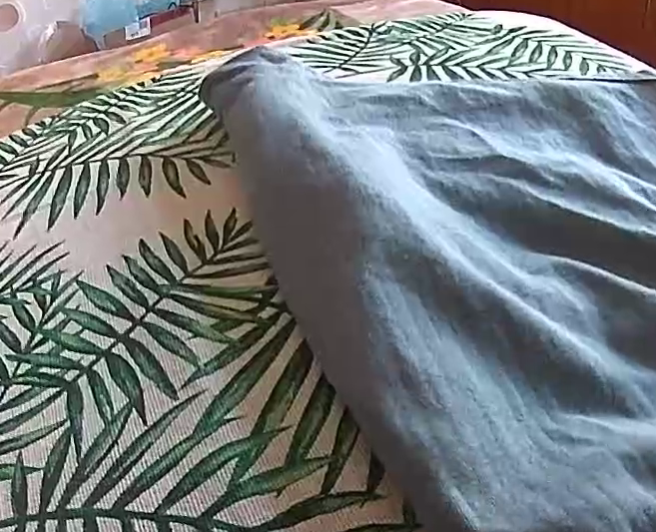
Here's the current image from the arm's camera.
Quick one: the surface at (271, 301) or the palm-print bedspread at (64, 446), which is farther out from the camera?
the surface at (271, 301)
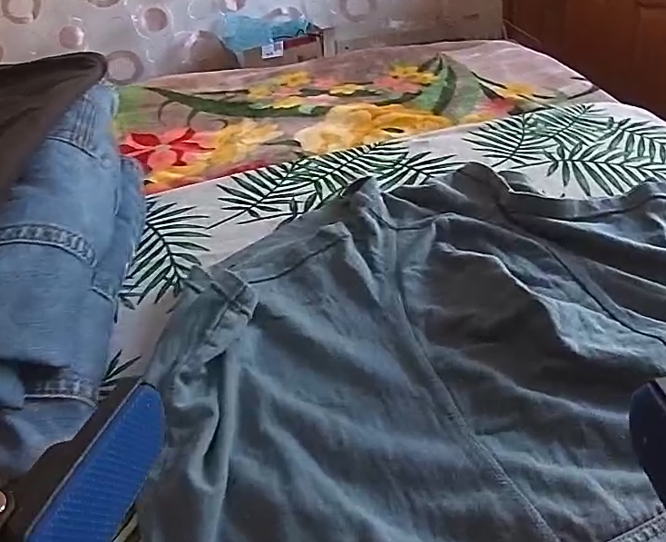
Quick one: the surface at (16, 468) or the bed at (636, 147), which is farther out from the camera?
the bed at (636, 147)
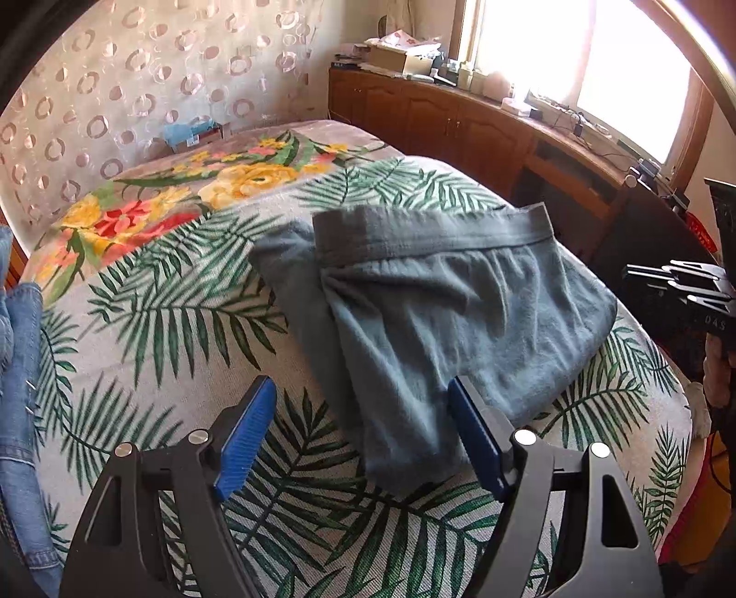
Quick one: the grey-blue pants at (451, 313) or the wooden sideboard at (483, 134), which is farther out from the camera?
the wooden sideboard
